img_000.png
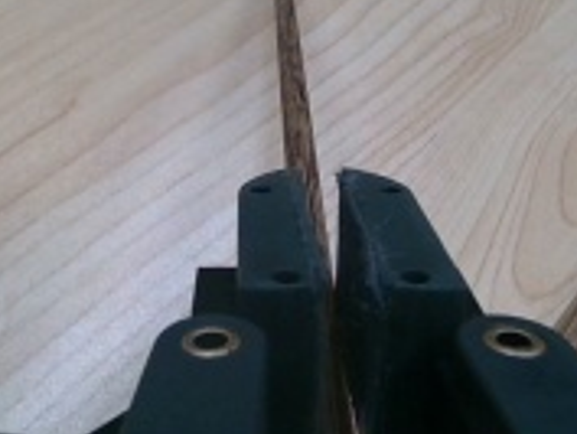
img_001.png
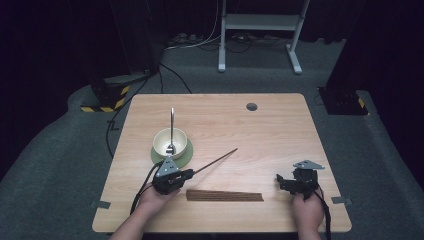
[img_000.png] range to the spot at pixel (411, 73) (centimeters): 22.5
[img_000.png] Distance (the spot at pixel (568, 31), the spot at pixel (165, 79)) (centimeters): 14.1
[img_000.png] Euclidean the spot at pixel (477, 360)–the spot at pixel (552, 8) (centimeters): 21.8
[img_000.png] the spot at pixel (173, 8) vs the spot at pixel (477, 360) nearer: spot at pixel (477, 360)
